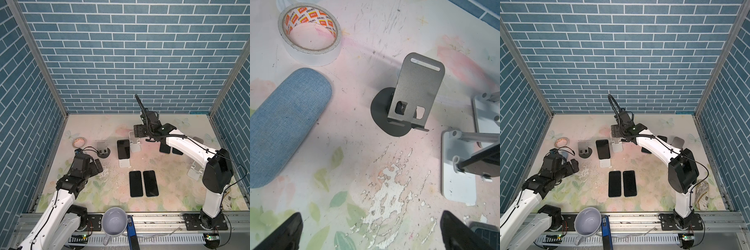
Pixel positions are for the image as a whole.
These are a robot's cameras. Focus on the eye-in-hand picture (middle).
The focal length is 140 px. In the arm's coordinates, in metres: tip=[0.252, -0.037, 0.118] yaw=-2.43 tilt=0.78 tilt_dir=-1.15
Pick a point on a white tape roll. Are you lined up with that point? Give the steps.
White tape roll: pixel (309, 32)
Where the gripper would land if it went straight down: (347, 197)
Gap right in the picture ≈ -0.076 m
Gap up in the picture ≈ 0.253 m
Picture right, in the arm's axes = (cos(yaw), sin(yaw)) = (cos(-2.43), sin(-2.43)) = (-0.757, -0.653)
Picture up, in the arm's axes = (-sin(yaw), cos(yaw)) = (0.653, -0.757)
Move = gap right × picture right + gap up × picture up = -0.076 × (-0.757, -0.653) + 0.253 × (0.653, -0.757) = (0.223, -0.142) m
Target = tip + move = (0.252, -0.037) + (0.223, -0.142) = (0.475, -0.179) m
Length of the move = √(0.223² + (-0.142)²) = 0.264 m
Lined up (within 0.02 m)? 0.264 ≥ 0.02, so no
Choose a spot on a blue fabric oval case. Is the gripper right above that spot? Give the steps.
Blue fabric oval case: pixel (275, 129)
Where the gripper would land if it went straight down: (347, 197)
Gap right in the picture ≈ -0.092 m
Gap up in the picture ≈ 0.077 m
Picture right, in the arm's axes = (cos(yaw), sin(yaw)) = (cos(-2.43), sin(-2.43)) = (-0.757, -0.653)
Picture up, in the arm's axes = (-sin(yaw), cos(yaw)) = (0.653, -0.757)
Move = gap right × picture right + gap up × picture up = -0.092 × (-0.757, -0.653) + 0.077 × (0.653, -0.757) = (0.120, 0.002) m
Target = tip + move = (0.252, -0.037) + (0.120, 0.002) = (0.372, -0.035) m
Length of the move = √(0.120² + 0.002²) = 0.120 m
Lined up (within 0.02 m)? 0.120 ≥ 0.02, so no
